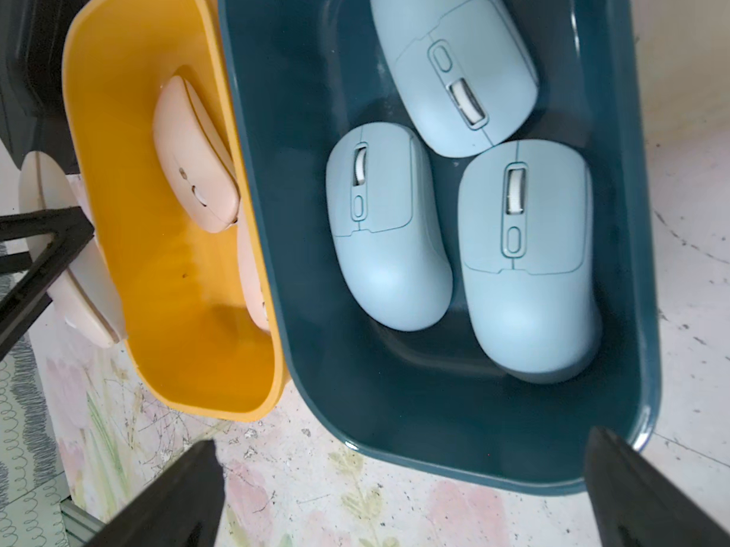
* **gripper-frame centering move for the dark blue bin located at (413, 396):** right by 0.5 cm; down by 8.3 cm
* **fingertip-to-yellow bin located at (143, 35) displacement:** left by 17.1 cm; up by 7.9 cm; forward by 22.4 cm
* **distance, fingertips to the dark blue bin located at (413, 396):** 12.6 cm
